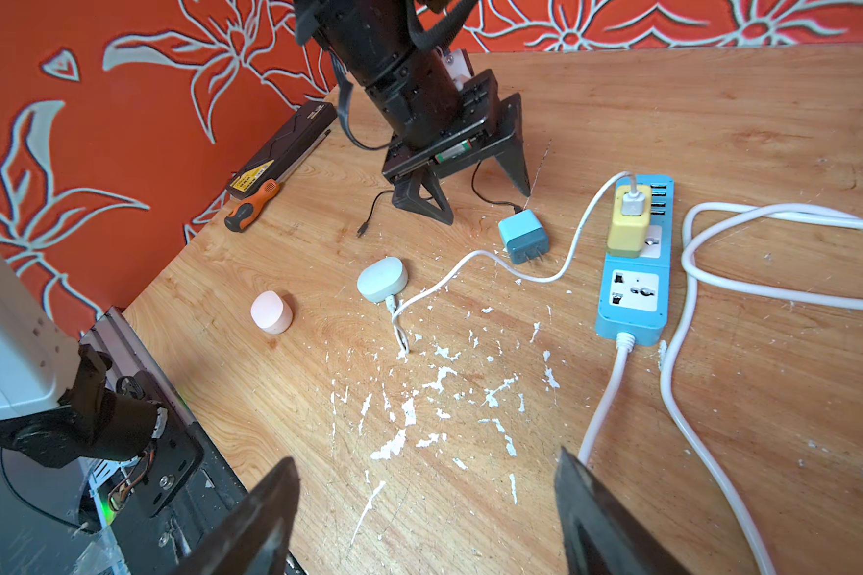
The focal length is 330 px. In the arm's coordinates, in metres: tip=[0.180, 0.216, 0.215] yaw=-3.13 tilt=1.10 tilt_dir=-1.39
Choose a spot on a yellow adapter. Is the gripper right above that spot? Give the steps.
Yellow adapter: pixel (630, 227)
Spot straight below the gripper: (513, 512)
Gap right in the image ≈ 0.125 m
Gap up in the image ≈ 0.175 m
Image right, in the arm's axes = (cos(yaw), sin(yaw)) = (cos(-3.13), sin(-3.13)) = (-1.000, -0.012)
Image up, in the arm's axes = (-sin(yaw), cos(yaw)) = (0.012, -1.000)
Move = gap right × image right + gap up × image up = 0.125 × (-1.000, -0.012) + 0.175 × (0.012, -1.000) = (-0.123, -0.176) m
New position = tip + move = (0.180, 0.216) + (-0.123, -0.176) = (0.057, 0.040) m
Length of the move = √((-0.123)² + (-0.176)²) = 0.215 m
Lined up (within 0.02 m)? 0.215 ≥ 0.02, so no
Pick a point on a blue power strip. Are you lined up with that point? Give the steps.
Blue power strip: pixel (636, 280)
Spot straight below the gripper: (513, 512)
Gap right in the image ≈ 0.129 m
Gap up in the image ≈ 0.155 m
Image right, in the arm's axes = (cos(yaw), sin(yaw)) = (cos(-3.13), sin(-3.13)) = (-1.000, -0.012)
Image up, in the arm's axes = (-sin(yaw), cos(yaw)) = (0.012, -1.000)
Move = gap right × image right + gap up × image up = 0.129 × (-1.000, -0.012) + 0.155 × (0.012, -1.000) = (-0.127, -0.157) m
New position = tip + move = (0.180, 0.216) + (-0.127, -0.157) = (0.053, 0.059) m
Length of the move = √((-0.127)² + (-0.157)²) = 0.202 m
Lined up (within 0.02 m)? 0.202 ≥ 0.02, so no
